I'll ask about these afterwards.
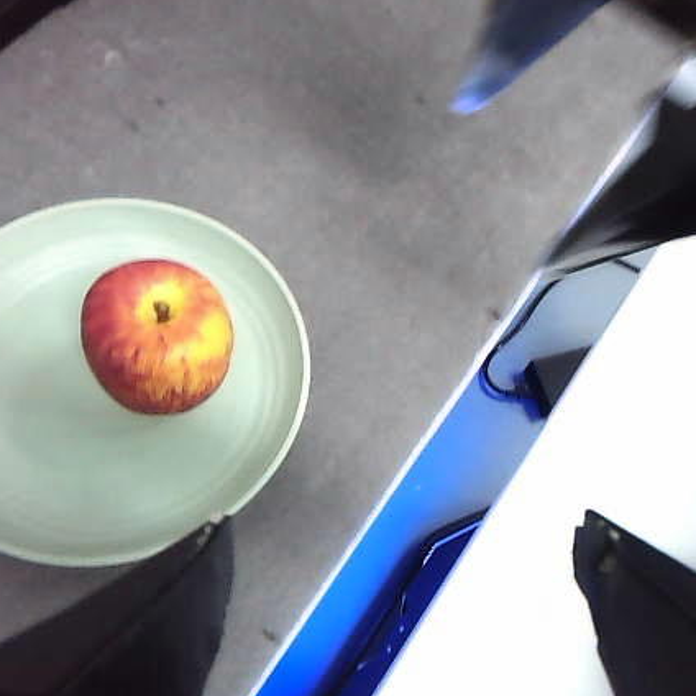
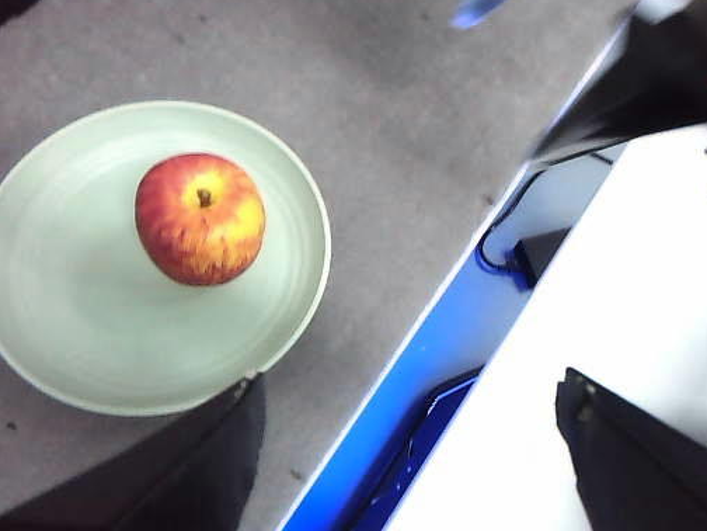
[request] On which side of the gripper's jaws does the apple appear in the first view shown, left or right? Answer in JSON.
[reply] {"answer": "left"}
